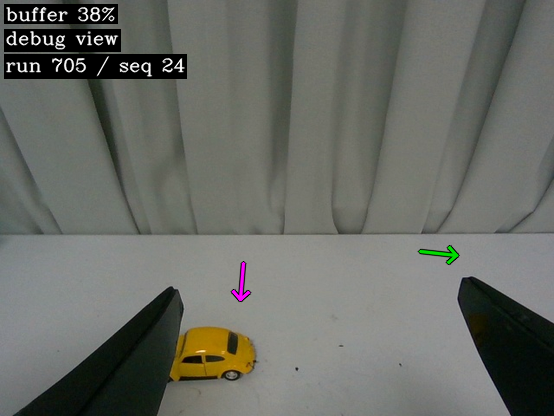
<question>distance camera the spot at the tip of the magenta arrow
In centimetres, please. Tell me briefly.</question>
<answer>45.5 cm, roughly.</answer>
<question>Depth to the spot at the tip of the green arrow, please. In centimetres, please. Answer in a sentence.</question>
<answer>I'd estimate 52.4 cm.</answer>
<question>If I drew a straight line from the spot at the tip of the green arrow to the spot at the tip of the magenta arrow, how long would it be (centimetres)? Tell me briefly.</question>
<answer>Around 33.4 cm, point to point.</answer>
